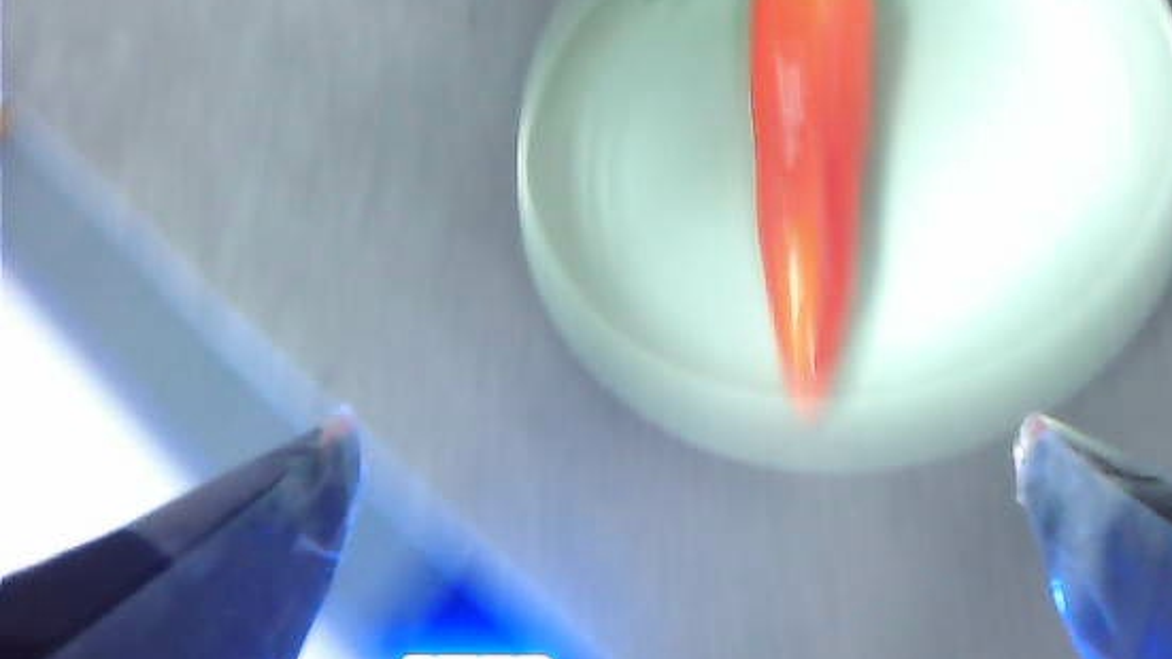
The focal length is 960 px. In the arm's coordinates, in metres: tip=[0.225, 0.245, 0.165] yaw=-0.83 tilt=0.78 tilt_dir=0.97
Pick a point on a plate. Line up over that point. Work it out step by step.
Plate: pixel (1022, 177)
Spot straight below the gripper: (807, 546)
Offset right in the image ≈ 0.069 m
Offset up in the image ≈ 0.105 m
Image right, in the arm's axes = (cos(yaw), sin(yaw)) = (cos(-0.83), sin(-0.83)) = (0.675, -0.738)
Image up, in the arm's axes = (-sin(yaw), cos(yaw)) = (0.738, 0.675)
Move = offset right × image right + offset up × image up = 0.069 × (0.675, -0.738) + 0.105 × (0.738, 0.675) = (0.124, 0.020) m
New position = tip + move = (0.225, 0.245) + (0.124, 0.020) = (0.349, 0.265) m
Distance to move = √(0.124² + 0.020²) = 0.126 m
Lined up to begin with (within 0.02 m)? 0.126 ≥ 0.02, so no
